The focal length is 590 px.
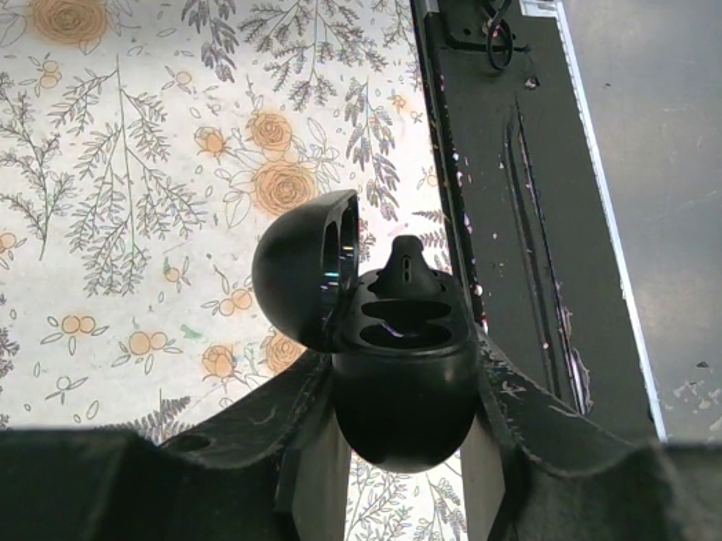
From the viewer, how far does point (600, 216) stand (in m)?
0.442

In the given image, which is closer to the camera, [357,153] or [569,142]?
[357,153]

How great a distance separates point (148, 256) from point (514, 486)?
32.8cm

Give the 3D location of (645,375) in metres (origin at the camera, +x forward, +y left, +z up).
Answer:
(0.415, -0.208, -0.077)

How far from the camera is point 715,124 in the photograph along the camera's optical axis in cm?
50.5

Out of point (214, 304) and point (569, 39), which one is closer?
point (214, 304)

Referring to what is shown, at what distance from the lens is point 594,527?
44 mm

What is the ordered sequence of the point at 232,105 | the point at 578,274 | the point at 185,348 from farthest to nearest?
the point at 578,274 → the point at 232,105 → the point at 185,348

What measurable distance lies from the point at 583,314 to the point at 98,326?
31.4 cm

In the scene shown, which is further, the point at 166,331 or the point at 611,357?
the point at 611,357

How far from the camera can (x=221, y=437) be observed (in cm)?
7.8

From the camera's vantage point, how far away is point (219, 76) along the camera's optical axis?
40.0 cm

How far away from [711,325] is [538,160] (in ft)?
0.624

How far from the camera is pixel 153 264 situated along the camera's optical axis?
1.172ft

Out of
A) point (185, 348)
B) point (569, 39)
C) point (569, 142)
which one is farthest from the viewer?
point (569, 39)

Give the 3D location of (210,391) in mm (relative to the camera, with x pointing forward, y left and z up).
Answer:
(345, 85, -69)

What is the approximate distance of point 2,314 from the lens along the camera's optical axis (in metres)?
0.331

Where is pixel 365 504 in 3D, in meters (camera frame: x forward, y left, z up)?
(0.349, -0.003, -0.137)

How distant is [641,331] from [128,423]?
34.8 centimetres

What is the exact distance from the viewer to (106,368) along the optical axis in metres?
0.336

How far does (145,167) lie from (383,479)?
0.237 m

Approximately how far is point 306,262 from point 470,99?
383 mm

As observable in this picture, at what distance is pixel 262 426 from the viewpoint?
8.3 centimetres
